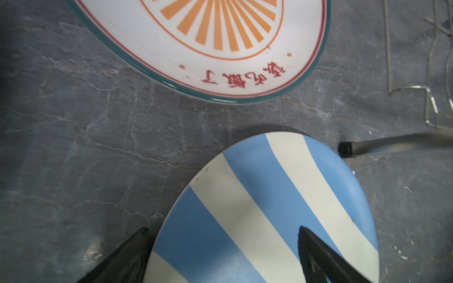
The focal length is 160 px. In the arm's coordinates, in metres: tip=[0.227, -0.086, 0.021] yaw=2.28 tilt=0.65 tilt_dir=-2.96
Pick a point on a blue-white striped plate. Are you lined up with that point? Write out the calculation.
Blue-white striped plate: at (277, 184)
Spot straight below the gripper: (216, 226)
Gap right in the image ≈ 0.050 m
Gap up in the image ≈ 0.023 m
Image right, in the arm's axes = (cos(yaw), sin(yaw)) = (cos(2.28), sin(2.28)) = (-0.651, 0.759)
Image up, in the arm's axes = (-sin(yaw), cos(yaw)) = (-0.759, -0.651)
Move = gap right × image right + gap up × image up = 0.050 × (-0.651, 0.759) + 0.023 × (-0.759, -0.651) = (-0.050, 0.023) m
Target = tip + move = (0.227, -0.086) + (-0.050, 0.023) = (0.177, -0.063) m
Length of the move = √((-0.050)² + 0.023²) = 0.055 m
Lined up (within 0.02 m)? 0.055 ≥ 0.02, so no
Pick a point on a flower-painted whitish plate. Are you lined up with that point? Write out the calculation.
Flower-painted whitish plate: at (228, 51)
Spot straight below the gripper: (216, 226)
Gap right in the image ≈ 0.010 m
Gap up in the image ≈ 0.118 m
Image right, in the arm's axes = (cos(yaw), sin(yaw)) = (cos(2.28), sin(2.28)) = (-0.651, 0.759)
Image up, in the arm's axes = (-sin(yaw), cos(yaw)) = (-0.759, -0.651)
Move = gap right × image right + gap up × image up = 0.010 × (-0.651, 0.759) + 0.118 × (-0.759, -0.651) = (-0.096, -0.069) m
Target = tip + move = (0.227, -0.086) + (-0.096, -0.069) = (0.131, -0.155) m
Length of the move = √((-0.096)² + (-0.069)²) = 0.118 m
Lined up (within 0.02 m)? 0.118 ≥ 0.02, so no
